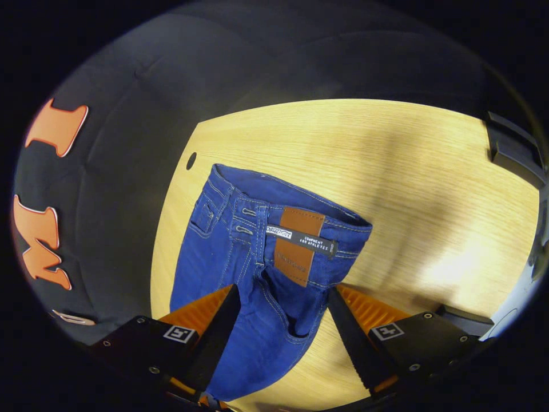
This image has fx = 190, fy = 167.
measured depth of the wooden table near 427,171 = 10.8 cm
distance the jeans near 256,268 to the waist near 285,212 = 7.3 cm
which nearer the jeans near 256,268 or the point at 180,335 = The point at 180,335
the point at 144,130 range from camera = 38.0 cm
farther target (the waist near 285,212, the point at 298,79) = The point at 298,79
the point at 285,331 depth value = 13.2 cm
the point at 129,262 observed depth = 47.8 cm
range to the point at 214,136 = 38.5 cm
